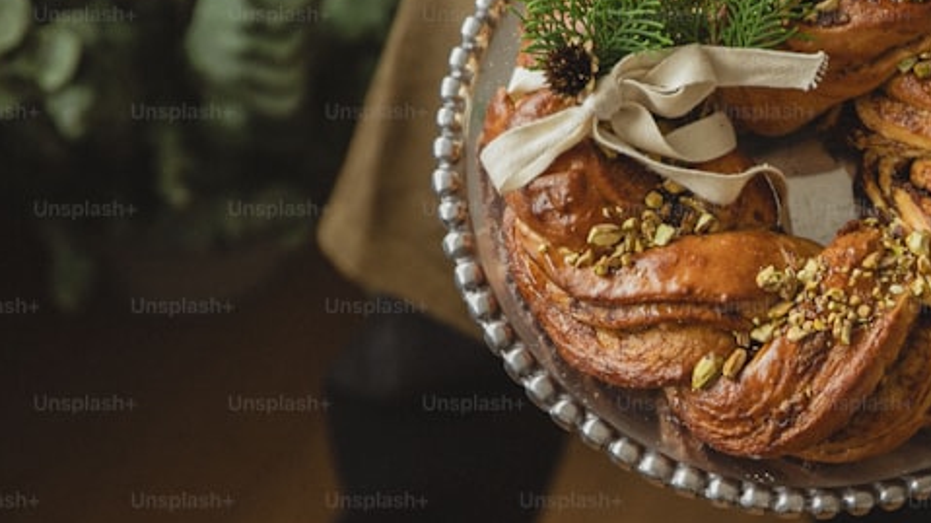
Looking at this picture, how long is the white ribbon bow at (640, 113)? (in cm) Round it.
15
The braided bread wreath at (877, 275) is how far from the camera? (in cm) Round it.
92
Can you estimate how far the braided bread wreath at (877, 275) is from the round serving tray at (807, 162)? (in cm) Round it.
8
